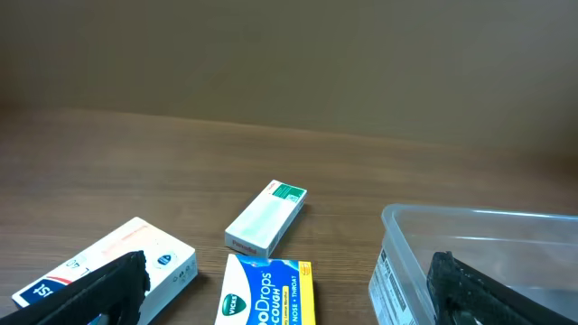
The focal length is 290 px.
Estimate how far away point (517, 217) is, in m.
0.263
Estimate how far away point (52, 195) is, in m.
0.352
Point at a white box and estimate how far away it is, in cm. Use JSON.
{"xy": [254, 234], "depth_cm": 30.5}
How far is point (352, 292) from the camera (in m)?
0.286
